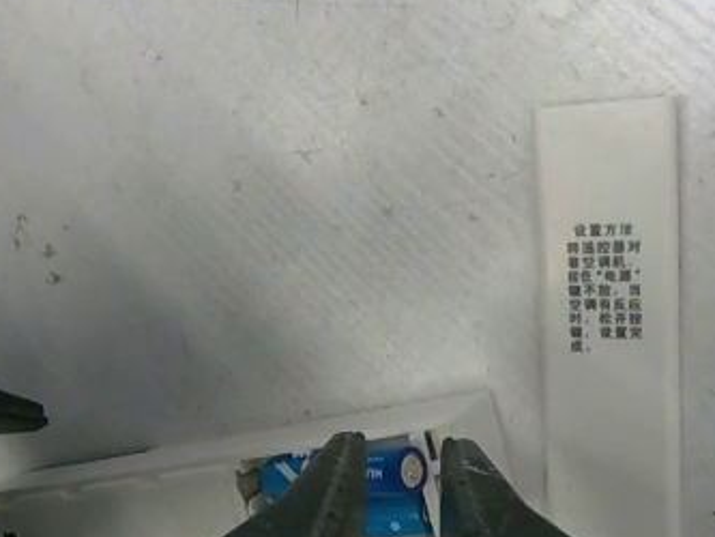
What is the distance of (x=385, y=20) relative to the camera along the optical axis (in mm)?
189

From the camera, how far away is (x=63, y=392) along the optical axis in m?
0.246

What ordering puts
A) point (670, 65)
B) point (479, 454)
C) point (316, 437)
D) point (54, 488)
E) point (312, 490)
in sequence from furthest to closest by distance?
point (54, 488)
point (316, 437)
point (670, 65)
point (479, 454)
point (312, 490)

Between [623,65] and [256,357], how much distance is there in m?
0.111

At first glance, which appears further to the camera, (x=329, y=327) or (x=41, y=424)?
(x=41, y=424)

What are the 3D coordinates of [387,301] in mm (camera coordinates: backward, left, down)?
(-198, -7, 8)

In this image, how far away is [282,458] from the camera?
19.4 centimetres

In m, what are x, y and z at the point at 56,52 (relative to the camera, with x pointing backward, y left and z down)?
(-0.228, 0.077, -0.055)

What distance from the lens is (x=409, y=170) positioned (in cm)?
19.2

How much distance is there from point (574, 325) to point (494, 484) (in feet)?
0.229

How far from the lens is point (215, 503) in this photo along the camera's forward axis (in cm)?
20.6

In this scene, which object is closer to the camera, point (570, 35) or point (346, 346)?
point (570, 35)

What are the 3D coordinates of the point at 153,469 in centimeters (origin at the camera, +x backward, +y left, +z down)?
(-21.3, 5.1, 5.1)

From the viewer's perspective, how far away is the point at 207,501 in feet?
0.680

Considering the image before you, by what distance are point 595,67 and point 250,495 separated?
122 millimetres

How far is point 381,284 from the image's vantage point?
0.651ft

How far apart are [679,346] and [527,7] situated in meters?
0.076

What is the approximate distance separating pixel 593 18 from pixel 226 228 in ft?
0.325

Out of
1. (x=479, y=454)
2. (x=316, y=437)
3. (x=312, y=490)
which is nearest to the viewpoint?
(x=312, y=490)

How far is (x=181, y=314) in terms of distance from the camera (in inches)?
8.83

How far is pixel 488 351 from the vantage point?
0.621 feet

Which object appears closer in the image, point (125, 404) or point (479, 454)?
point (479, 454)

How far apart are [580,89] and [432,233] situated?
1.74 inches
